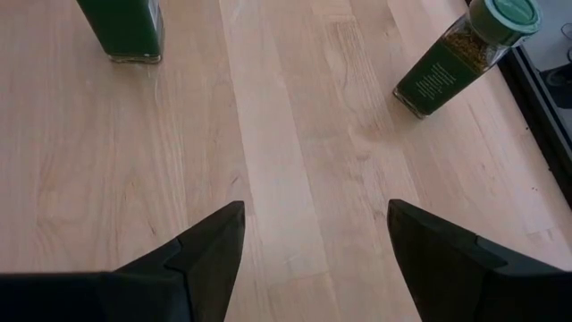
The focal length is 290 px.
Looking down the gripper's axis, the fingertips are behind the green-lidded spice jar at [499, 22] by 0.105m.
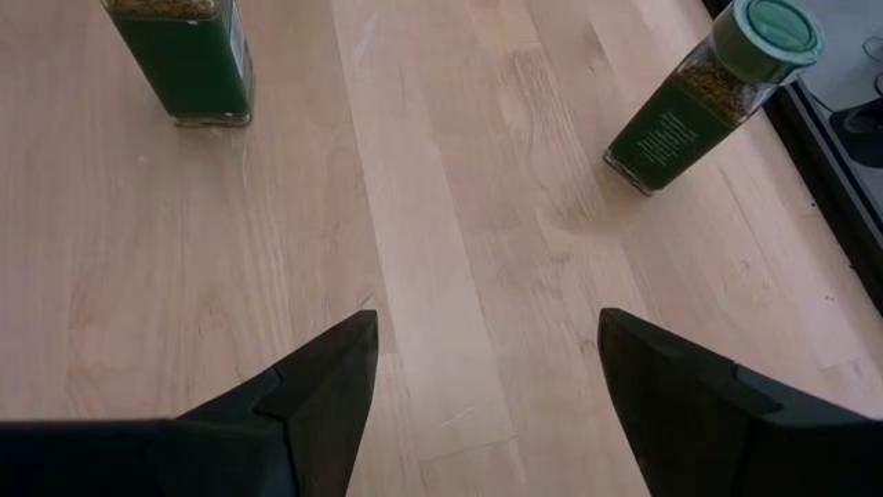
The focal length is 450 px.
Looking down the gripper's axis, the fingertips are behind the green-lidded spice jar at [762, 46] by 0.108m.
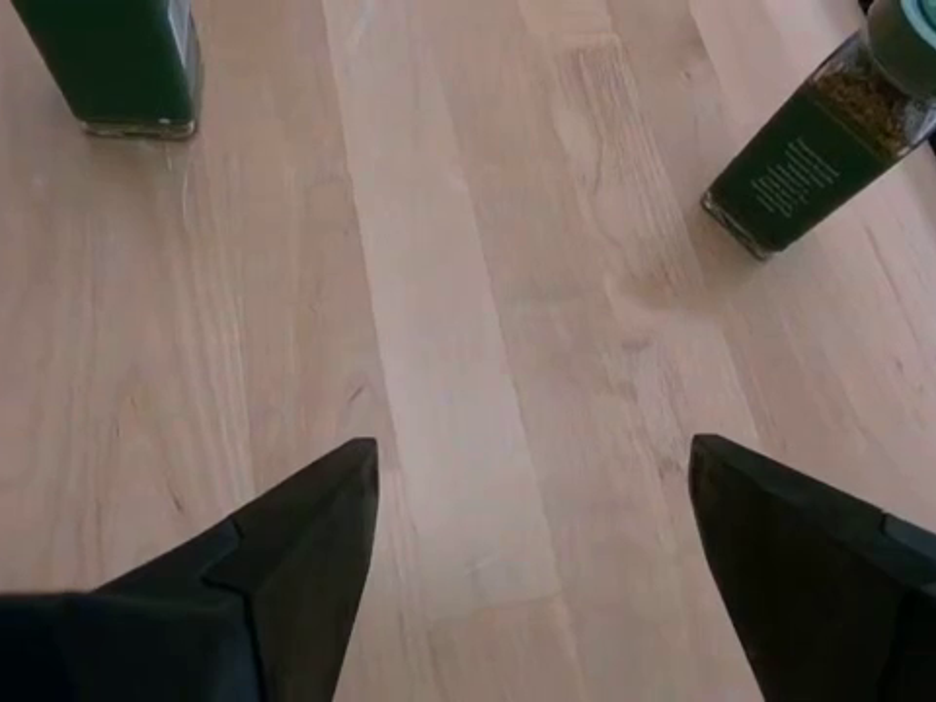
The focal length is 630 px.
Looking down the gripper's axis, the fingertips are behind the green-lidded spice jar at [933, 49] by 0.105m.
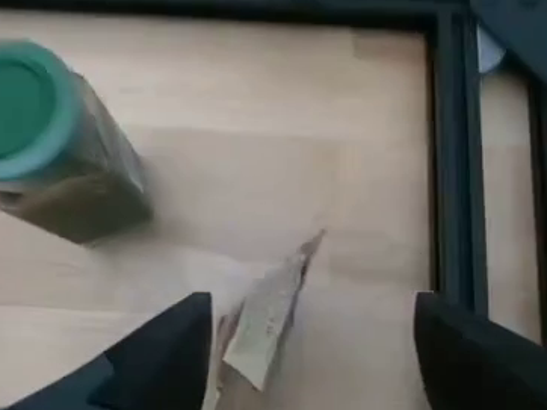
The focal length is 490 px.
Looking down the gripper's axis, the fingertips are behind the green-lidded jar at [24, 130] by 0.045m.
